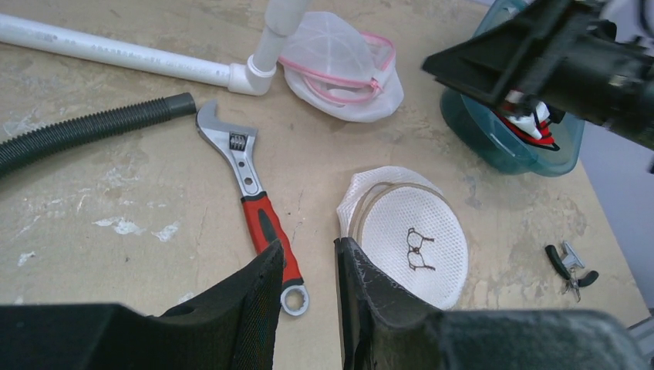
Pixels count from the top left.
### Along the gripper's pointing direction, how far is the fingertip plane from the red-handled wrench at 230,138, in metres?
0.207 metres

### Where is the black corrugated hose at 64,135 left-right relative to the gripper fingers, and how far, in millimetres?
231 millimetres to the left

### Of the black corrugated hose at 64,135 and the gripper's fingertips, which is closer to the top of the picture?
The black corrugated hose at 64,135

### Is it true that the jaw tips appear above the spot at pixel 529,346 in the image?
Yes

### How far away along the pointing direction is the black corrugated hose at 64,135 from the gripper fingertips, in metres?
0.151 metres

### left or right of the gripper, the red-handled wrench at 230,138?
Left

